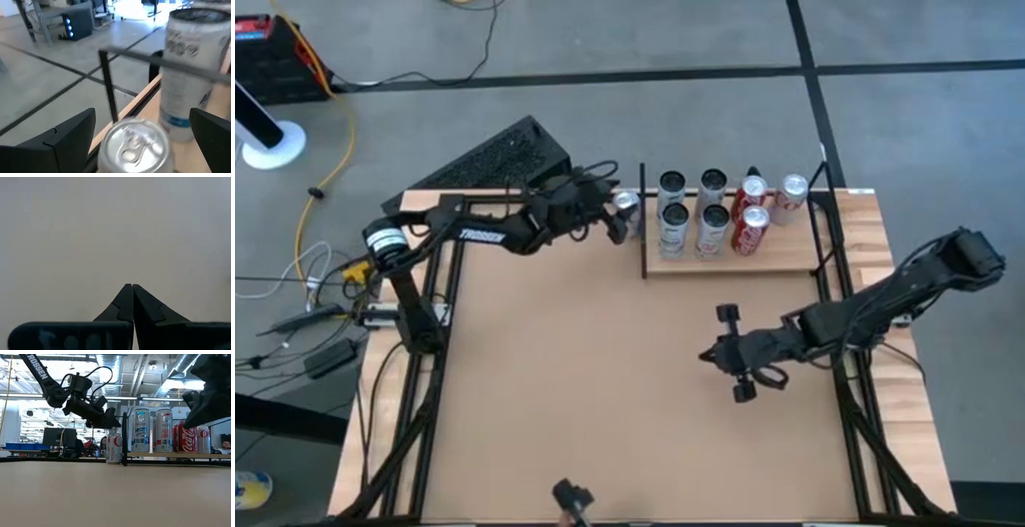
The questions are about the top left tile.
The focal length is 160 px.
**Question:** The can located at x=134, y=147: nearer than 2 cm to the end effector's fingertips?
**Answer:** Nope.

